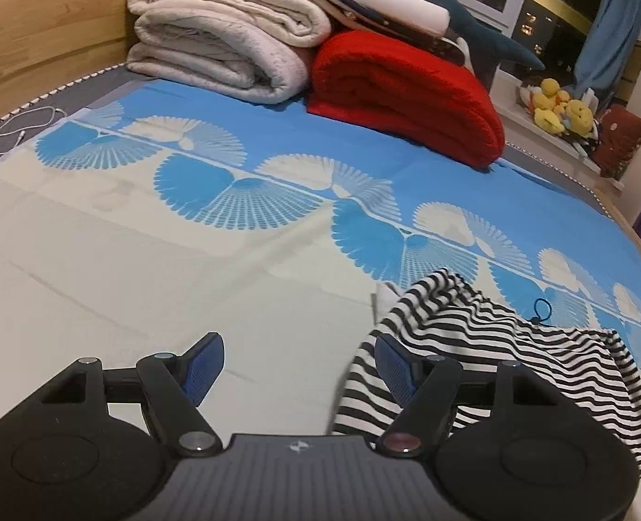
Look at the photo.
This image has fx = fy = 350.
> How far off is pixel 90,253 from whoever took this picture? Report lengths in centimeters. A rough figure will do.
Looks like 35 cm.
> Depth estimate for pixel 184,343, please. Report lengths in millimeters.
I'd say 314 mm.
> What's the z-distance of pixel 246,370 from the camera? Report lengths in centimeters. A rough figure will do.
Pixel 246,370 sits about 31 cm away.
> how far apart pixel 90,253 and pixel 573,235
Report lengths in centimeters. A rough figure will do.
Somewhere around 112 cm.
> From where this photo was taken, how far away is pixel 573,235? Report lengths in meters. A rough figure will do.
It's about 0.81 m away.
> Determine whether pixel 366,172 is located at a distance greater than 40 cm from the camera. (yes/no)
Yes
